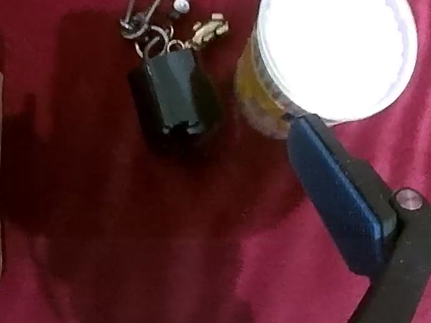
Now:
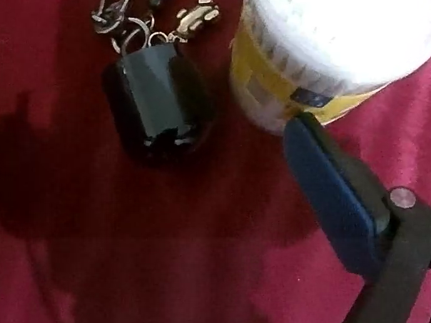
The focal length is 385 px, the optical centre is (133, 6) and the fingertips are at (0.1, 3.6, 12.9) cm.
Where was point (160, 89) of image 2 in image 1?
[180, 90]
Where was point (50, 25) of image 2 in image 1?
[80, 28]
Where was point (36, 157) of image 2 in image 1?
[62, 144]
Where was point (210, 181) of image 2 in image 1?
[215, 178]
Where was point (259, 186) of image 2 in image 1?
[255, 182]
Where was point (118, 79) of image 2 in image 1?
[143, 79]
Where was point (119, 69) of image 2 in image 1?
[145, 71]
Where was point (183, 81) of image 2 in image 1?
[198, 86]
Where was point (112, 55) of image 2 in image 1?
[136, 58]
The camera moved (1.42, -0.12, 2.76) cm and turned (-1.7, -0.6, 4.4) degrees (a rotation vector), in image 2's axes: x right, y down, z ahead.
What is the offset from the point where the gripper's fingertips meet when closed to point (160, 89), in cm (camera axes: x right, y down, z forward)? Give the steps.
Match in image 1: (180, 90)
Lens distortion: small
Corrected for the turn = (180, 90) rotated by (1.7, 0.6, -4.4) degrees = (190, 74)
Parallax in x = 190 - 160 = 30 px
Pixels from centre = 190 - 133 = 57 px
Depth = (focal length * move right - pixels from centre * move ahead) / parallax = (385 * 1.42 - 57 * 2.76) / 30 = (546.7 - 157.32) / 30 = 389.38 / 30 = 13.0 cm
Right of the camera = (x - centre x) * depth / focal length = (160 - 133) * 13.0 / 385 = 0.9 cm
Down from the camera = (y - centre y) * depth / focal length = (89 - 6) * 13.0 / 385 = 2.8 cm
From the fingertips = (right, down, depth) - fingertips = (0.9, 2.8, 13.0) - (0.1, 3.6, 12.9) = (0.8, -0.8, 0.1) cm
Between the fingers? yes
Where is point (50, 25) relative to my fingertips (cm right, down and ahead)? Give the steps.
Match in image 1: (80, 28)
Lens distortion: small
Corrected for the turn = (80, 28) rotated by (1.7, 0.6, -4.4) degrees = (86, 20)
Parallax in x = 86 - 50 = 36 px
Pixels from centre = 86 - 133 = -47 px
Depth = (focal length * move right - pixels from centre * move ahead) / parallax = (385 * 1.42 - (-47) * 2.76) / 36 = (546.7 - (-129.72)) / 36 = 676.42 / 36 = 18.8 cm
Right of the camera = (x - centre x) * depth / focal length = (50 - 133) * 18.8 / 385 = -4.1 cm
Down from the camera = (y - centre y) * depth / focal length = (25 - 6) * 18.8 / 385 = 0.9 cm
From the fingertips = (right, down, depth) - fingertips = (-4.1, 0.9, 18.8) - (0.1, 3.6, 12.9) = (-4.2, -2.7, 5.9) cm
Between the fingers? no
